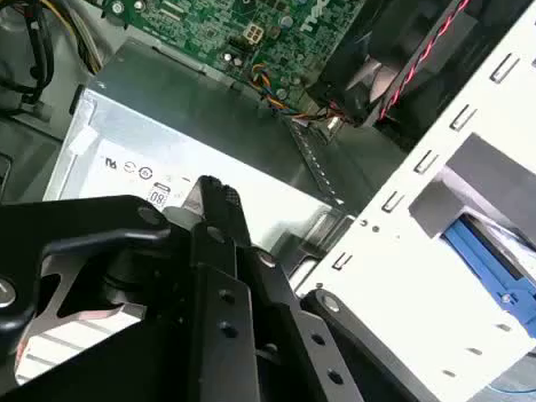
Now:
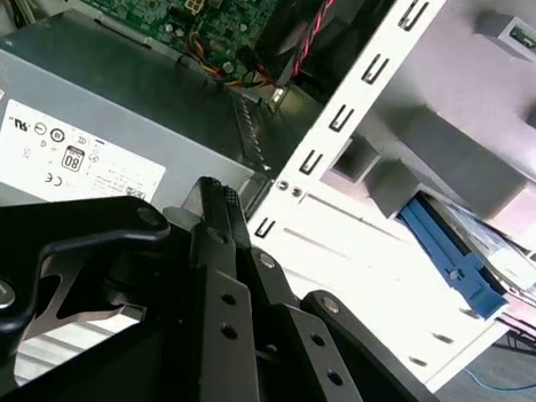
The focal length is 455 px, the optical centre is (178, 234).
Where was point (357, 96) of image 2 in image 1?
[444, 142]
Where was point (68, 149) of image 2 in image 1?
[154, 186]
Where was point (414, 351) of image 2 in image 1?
[445, 363]
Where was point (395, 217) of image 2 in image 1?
[439, 237]
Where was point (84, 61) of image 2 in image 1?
[162, 97]
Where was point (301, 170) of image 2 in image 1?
[383, 208]
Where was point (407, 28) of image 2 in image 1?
[497, 81]
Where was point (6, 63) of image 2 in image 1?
[102, 107]
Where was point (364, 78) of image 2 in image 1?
[452, 126]
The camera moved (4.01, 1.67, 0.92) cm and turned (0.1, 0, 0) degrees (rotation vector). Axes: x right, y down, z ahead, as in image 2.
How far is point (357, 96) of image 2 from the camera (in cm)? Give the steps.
Match in image 1: (444, 142)
Lens distortion: small
Without the rotation = (444, 142) rotated by (-0.1, 0, 0) degrees = (444, 143)
Shift in x = 444 − 357 = 87 px
Pixels from centre = 444 − 178 = 266 px
Depth = (focal length × move right − pixels from centre × move ahead) / shift = (455 × 4.01 − 266 × 0.92) / 87 = (1824.55 − 244.72) / 87 = 1579.83 / 87 = 18.2 cm
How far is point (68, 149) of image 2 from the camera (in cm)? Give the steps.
Match in image 1: (154, 186)
Lens distortion: small
Without the rotation = (154, 186) rotated by (-0.1, 0, 0) degrees = (154, 187)
Shift in x = 154 − 68 = 86 px
Pixels from centre = 154 − 178 = -24 px
Depth = (focal length × move right − pixels from centre × move ahead) / shift = (455 × 4.01 − (-24) × 0.92) / 86 = (1824.55 − (-22.08)) / 86 = 1846.63 / 86 = 21.5 cm
